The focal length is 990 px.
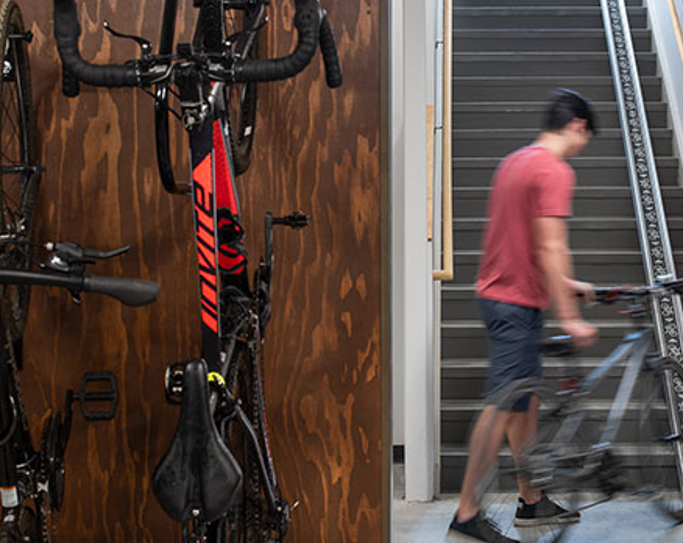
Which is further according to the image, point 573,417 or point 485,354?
point 485,354

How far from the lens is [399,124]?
488cm

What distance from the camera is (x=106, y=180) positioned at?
2782 millimetres

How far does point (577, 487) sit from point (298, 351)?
1.40 m

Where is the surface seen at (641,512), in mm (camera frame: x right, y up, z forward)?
(1235, -991, 4163)

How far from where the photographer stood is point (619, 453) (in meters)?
3.75

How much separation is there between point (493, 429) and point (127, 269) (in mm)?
1450

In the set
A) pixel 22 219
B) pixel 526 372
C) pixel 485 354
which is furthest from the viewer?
pixel 485 354

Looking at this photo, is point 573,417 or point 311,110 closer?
point 311,110

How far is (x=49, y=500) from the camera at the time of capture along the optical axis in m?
2.32

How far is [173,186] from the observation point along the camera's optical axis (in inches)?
89.4

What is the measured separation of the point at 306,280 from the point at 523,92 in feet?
13.7

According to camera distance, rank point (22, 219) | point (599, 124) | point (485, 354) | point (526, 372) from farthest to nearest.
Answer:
point (599, 124) > point (485, 354) > point (526, 372) > point (22, 219)

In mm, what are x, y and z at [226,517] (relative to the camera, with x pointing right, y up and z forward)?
(-246, -526, 2131)

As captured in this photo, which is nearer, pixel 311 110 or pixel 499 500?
pixel 311 110

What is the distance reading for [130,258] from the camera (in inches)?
110

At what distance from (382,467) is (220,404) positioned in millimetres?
971

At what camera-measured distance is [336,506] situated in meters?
2.86

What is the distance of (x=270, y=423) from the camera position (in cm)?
283

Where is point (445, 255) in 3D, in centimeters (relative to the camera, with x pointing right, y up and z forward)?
(46, 7, 445)

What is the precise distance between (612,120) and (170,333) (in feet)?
14.3

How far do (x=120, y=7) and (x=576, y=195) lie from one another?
12.3 ft

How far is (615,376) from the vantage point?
4455 mm
